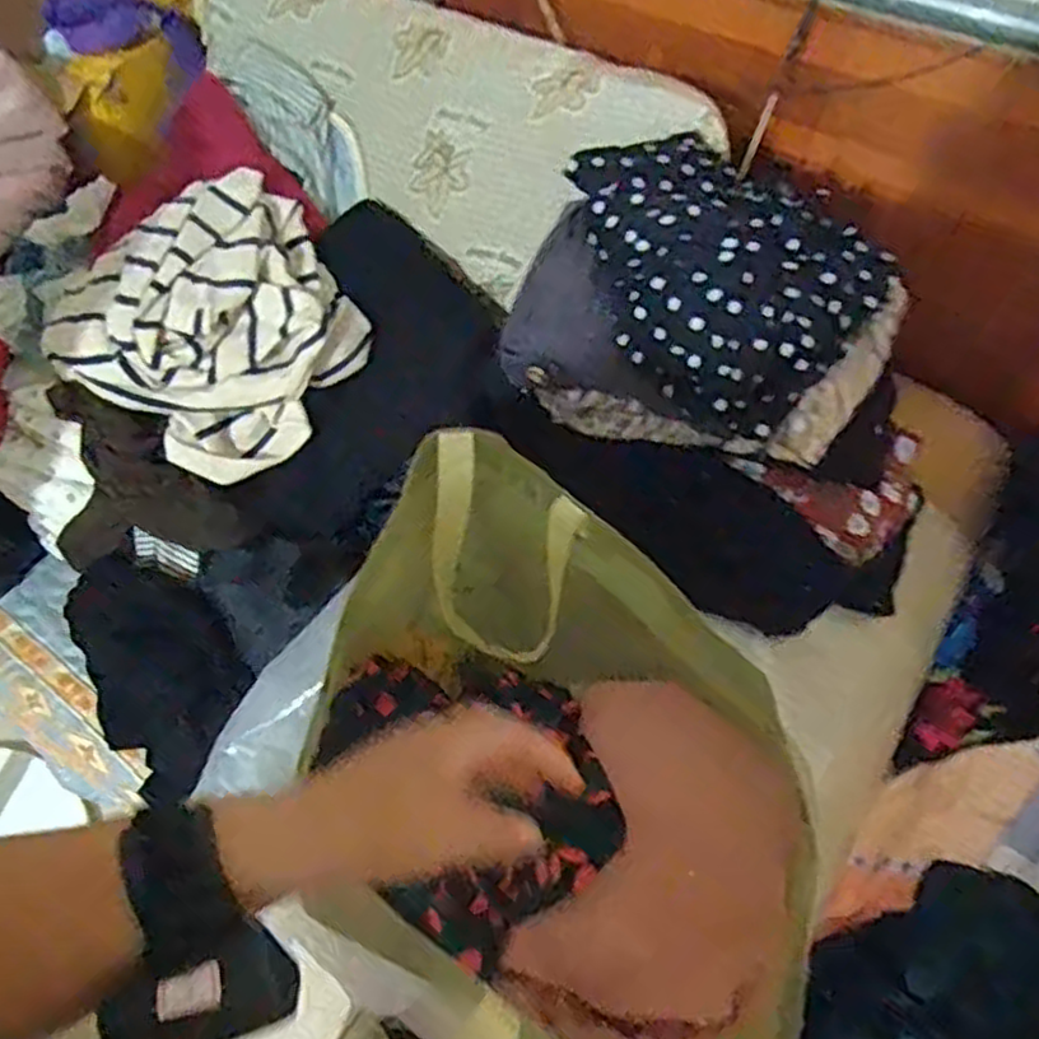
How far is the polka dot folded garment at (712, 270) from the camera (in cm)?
72.4
